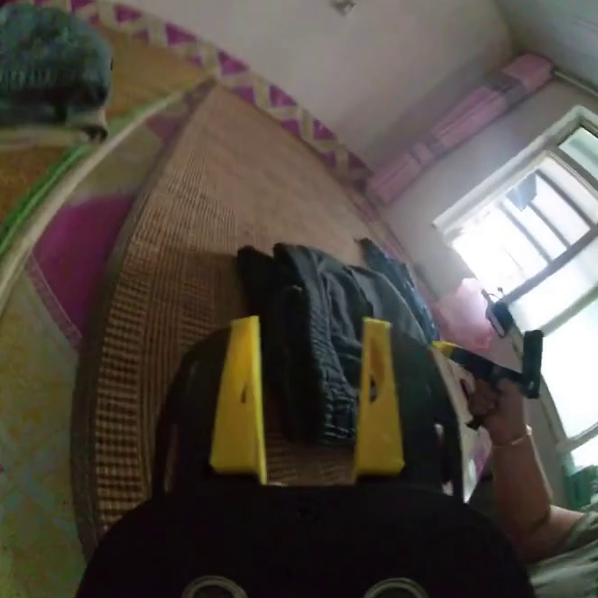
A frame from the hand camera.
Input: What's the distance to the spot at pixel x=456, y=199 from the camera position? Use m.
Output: Roughly 1.880 m from the viewpoint.
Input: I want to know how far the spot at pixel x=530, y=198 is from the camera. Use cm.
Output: 186.7 cm from the camera.
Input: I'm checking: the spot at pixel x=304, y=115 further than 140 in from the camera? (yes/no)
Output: No.
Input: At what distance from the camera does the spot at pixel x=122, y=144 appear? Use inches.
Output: Approximately 14.0 in.
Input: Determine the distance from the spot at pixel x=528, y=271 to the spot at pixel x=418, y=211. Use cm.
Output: About 111.3 cm apart.
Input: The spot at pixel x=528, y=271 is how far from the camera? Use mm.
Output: Roughly 1573 mm from the viewpoint.
